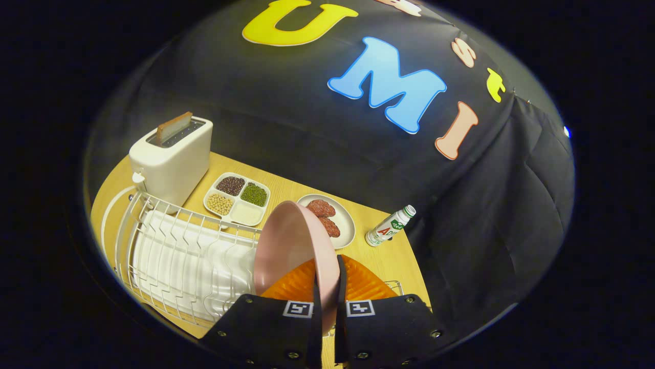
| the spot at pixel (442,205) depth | 32.2 in |
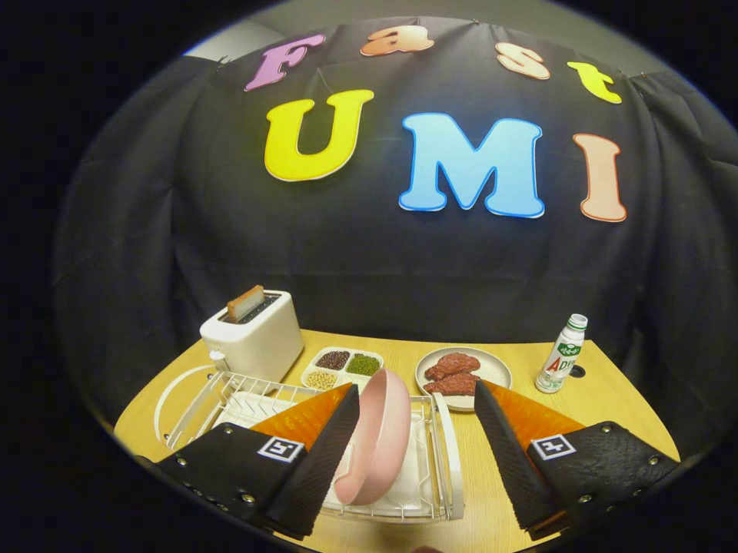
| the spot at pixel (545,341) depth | 23.1 in |
